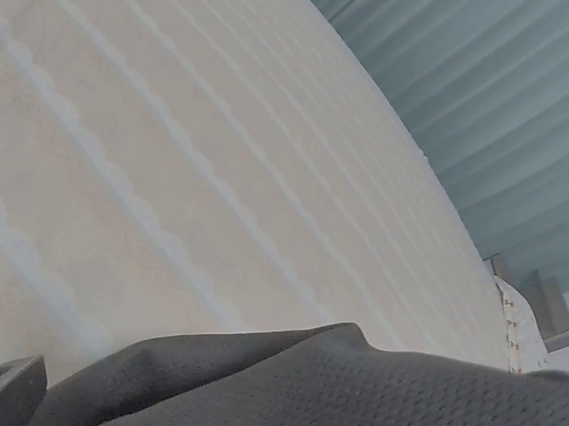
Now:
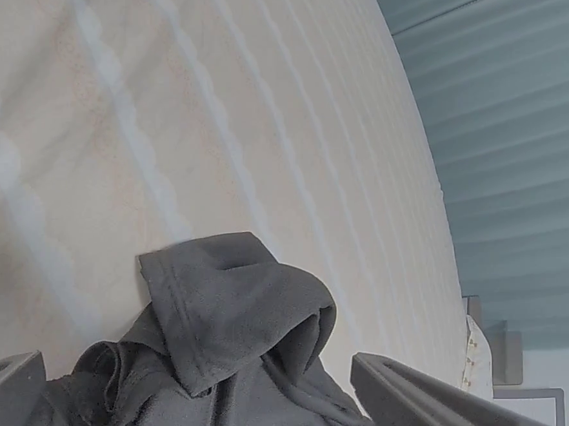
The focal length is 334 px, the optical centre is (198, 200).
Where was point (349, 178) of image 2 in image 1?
[285, 155]
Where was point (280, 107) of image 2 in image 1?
[163, 92]
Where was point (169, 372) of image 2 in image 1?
out of view
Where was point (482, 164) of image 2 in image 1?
[462, 118]
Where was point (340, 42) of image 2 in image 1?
[253, 25]
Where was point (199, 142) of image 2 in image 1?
[36, 143]
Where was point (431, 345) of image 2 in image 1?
[458, 320]
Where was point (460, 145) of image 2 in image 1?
[434, 106]
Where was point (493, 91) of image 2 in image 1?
[448, 41]
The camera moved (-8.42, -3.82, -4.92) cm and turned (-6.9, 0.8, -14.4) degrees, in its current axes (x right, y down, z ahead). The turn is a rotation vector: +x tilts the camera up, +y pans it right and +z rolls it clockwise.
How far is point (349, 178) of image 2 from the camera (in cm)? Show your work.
Match in image 1: (285, 155)
Lens distortion: too large to triangulate
Depth by eye ≈ 39.1 cm
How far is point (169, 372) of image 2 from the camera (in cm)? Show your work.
Match in image 1: out of view, so can't triangulate
Depth by eye ≈ 15.1 cm
